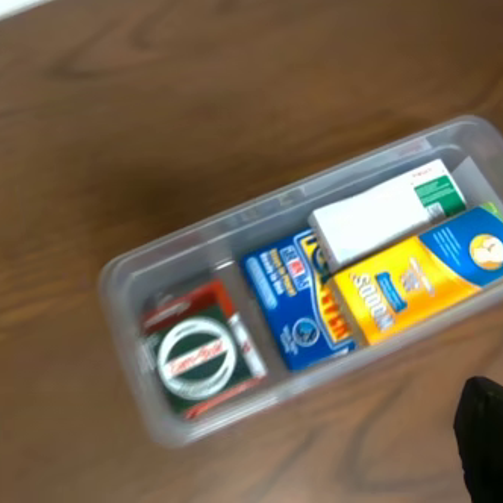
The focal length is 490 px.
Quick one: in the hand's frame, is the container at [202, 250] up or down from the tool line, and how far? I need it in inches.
4.5 inches down.
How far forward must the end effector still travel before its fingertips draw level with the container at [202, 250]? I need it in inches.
10.7 inches.
